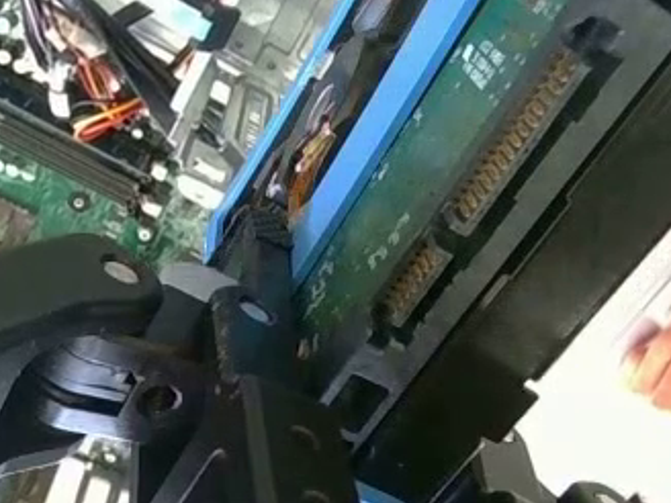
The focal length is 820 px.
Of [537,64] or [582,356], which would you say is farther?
[582,356]

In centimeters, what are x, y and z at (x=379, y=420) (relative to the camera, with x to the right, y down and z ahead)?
(0.6, 2.4, 11.5)

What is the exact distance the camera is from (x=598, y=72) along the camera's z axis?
0.326ft

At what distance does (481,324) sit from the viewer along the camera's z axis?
10.9 cm

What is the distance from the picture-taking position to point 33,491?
46.4 cm

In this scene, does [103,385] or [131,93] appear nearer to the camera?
[103,385]

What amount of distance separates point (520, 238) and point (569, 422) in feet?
1.49

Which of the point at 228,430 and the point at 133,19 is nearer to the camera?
the point at 228,430

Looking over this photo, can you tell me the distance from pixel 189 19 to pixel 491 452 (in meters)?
0.18

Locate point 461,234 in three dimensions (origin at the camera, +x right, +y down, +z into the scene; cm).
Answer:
(1.6, -0.2, 10.9)

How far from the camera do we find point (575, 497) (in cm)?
11.7

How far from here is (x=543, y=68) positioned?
0.341ft

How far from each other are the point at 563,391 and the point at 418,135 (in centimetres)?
42.3

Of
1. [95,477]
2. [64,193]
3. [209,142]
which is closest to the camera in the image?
[209,142]

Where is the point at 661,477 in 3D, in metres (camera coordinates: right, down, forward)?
(0.194, 0.135, 0.484)

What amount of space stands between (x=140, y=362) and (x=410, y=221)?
0.04 m

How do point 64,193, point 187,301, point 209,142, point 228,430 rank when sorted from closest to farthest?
point 228,430 → point 187,301 → point 209,142 → point 64,193

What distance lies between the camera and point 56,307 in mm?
92

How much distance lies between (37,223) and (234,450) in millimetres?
385

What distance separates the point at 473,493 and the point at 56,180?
36.8 cm

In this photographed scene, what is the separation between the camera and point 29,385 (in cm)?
9.8

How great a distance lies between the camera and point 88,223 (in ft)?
1.44

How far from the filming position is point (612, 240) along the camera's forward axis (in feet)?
0.34
